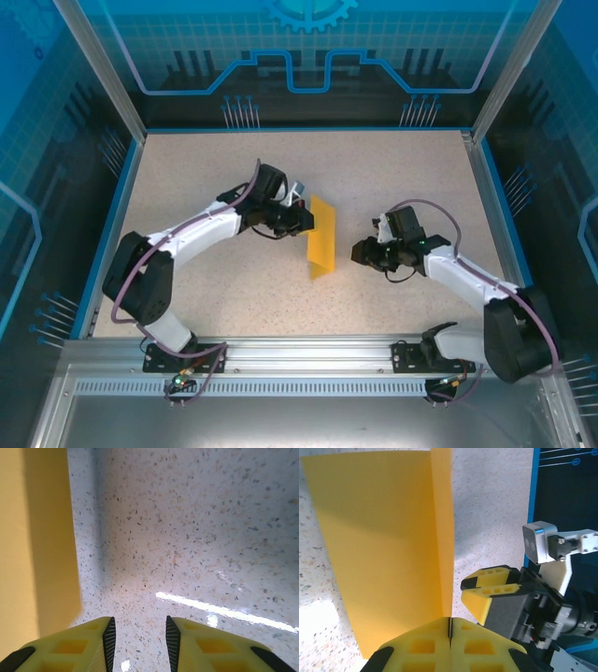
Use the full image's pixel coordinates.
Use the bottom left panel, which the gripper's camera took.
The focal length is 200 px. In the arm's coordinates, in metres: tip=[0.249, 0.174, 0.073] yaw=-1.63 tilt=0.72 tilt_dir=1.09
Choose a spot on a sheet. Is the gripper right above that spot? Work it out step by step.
Sheet: pixel (16, 541)
Spot straight below the gripper: (197, 586)
Error right in the picture: about -0.059 m
Error up in the picture: about 0.040 m
Picture right, in the arm's axes = (cos(yaw), sin(yaw)) = (cos(-1.63), sin(-1.63)) = (-0.059, -0.998)
Picture up, in the arm's axes = (-sin(yaw), cos(yaw)) = (0.998, -0.059)
Move = error right * picture right + error up * picture up = -0.059 * (-0.059, -0.998) + 0.040 * (0.998, -0.059) = (0.043, 0.057) m
Target = tip + move = (0.249, 0.174) + (0.043, 0.057) = (0.292, 0.231) m
Length of the move = sqrt(0.043^2 + 0.057^2) = 0.071 m
Lined up (within 0.02 m)? 0.071 >= 0.02, so no
